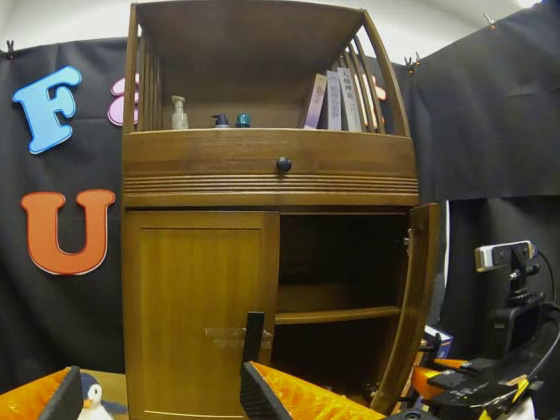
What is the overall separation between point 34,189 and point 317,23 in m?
0.871

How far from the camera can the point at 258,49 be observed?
716 millimetres

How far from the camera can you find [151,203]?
0.418 metres

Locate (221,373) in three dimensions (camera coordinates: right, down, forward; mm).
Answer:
(-74, 294, 444)

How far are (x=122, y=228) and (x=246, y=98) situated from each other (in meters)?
0.530

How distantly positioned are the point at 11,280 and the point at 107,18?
107.4 cm

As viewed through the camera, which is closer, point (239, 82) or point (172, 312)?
point (172, 312)

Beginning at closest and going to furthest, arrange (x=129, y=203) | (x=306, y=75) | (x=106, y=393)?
1. (x=129, y=203)
2. (x=106, y=393)
3. (x=306, y=75)

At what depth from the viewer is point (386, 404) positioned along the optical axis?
0.440m

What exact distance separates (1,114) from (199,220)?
2.513 feet

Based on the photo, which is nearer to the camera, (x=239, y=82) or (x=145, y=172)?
(x=145, y=172)

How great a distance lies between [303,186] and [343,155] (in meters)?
0.088

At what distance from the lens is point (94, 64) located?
0.727 m

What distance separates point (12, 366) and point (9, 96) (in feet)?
3.159

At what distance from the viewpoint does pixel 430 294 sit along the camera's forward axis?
44.7cm

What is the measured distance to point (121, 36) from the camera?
76.7 cm

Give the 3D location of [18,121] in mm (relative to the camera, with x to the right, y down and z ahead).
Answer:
(-705, -314, 649)

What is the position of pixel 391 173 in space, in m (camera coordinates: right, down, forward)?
(0.186, -0.067, 0.501)

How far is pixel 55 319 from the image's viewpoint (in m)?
0.663

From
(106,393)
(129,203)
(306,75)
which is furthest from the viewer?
(306,75)

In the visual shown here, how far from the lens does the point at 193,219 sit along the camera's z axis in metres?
0.437

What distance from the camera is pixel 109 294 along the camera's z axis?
2.337 ft
